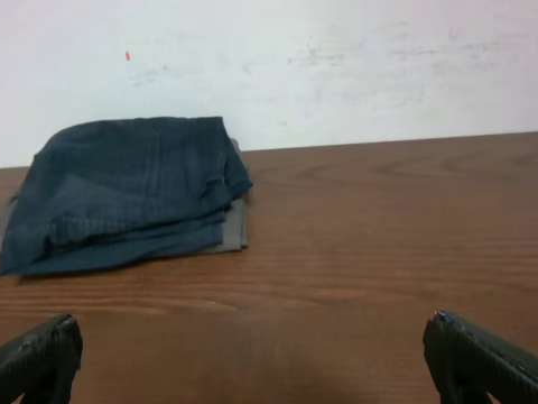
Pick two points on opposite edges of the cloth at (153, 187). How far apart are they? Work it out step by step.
Physical size ~ 25.7 cm
Edge pixels: (17, 205), (246, 176)
Size in pixels = sqrt((246 - 17)**2 + (205 - 176)**2) = 231 px
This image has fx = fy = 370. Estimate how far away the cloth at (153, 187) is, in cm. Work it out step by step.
Distance from the camera = focal length * physical size / size in pixels = 370 * 25.7 / 231 = 41.2 cm
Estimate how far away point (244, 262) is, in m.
0.38
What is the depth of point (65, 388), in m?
0.09
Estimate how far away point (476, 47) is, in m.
0.52
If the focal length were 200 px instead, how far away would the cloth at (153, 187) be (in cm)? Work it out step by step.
Distance from the camera = focal length * physical size / size in pixels = 200 * 25.7 / 231 = 22.3 cm
